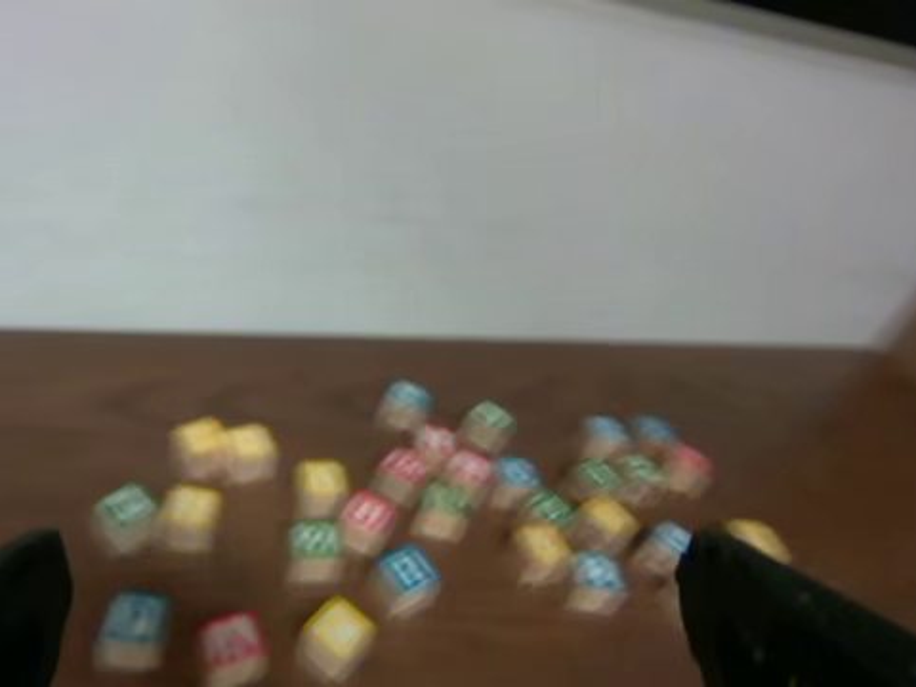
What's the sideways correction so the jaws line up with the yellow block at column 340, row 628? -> 1.7 cm to the left
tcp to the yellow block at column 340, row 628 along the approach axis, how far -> 19.4 cm
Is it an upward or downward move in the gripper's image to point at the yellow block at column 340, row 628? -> Down
